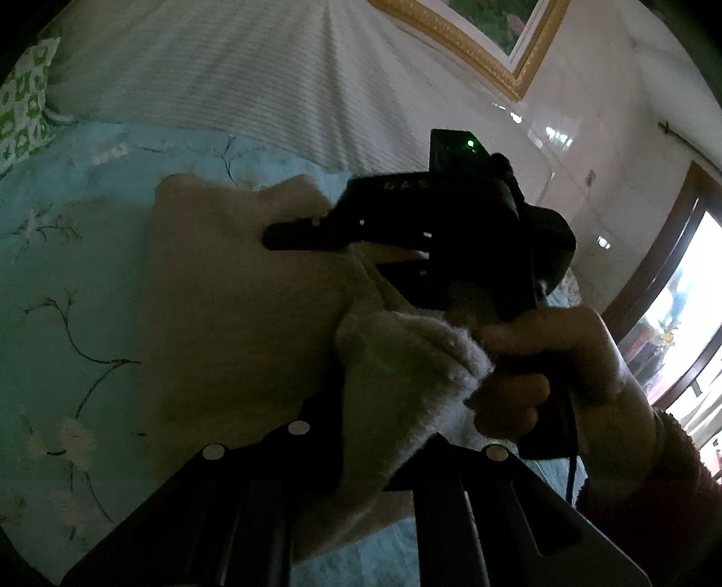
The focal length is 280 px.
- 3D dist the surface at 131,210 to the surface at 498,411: 0.317 m.
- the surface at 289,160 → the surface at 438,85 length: 0.355 m.
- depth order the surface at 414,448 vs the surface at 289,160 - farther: The surface at 289,160.
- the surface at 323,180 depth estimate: 0.397 m.
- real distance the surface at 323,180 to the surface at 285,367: 0.351 m.
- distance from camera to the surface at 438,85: 0.422 m.
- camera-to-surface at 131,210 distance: 0.191 m.
